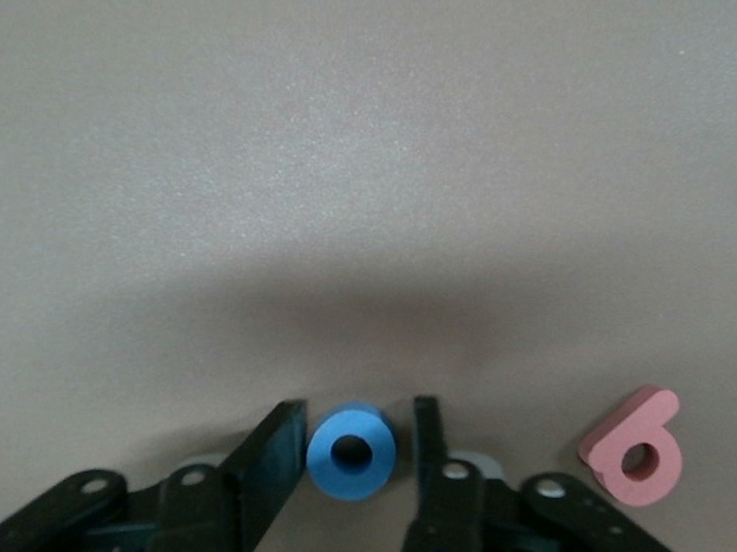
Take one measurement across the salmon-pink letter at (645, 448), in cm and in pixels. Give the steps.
Real span ≈ 2.7 cm
Edges: (614, 410), (675, 484)
Span in pixels = √((675 − 614)² + (484 − 410)²) = 96 px
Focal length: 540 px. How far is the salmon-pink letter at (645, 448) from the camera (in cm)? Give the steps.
Distance from the camera = focal length × real span / span in pixels = 540 × 2.7 / 96 = 15.2 cm
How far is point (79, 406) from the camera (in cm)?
14.9
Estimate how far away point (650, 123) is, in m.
0.165
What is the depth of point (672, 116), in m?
0.166
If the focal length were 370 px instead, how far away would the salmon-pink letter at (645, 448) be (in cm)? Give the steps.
Distance from the camera = focal length × real span / span in pixels = 370 × 2.7 / 96 = 10.4 cm
